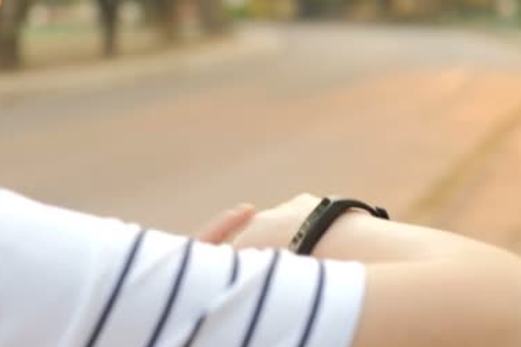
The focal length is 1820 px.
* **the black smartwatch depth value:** 102.0 cm
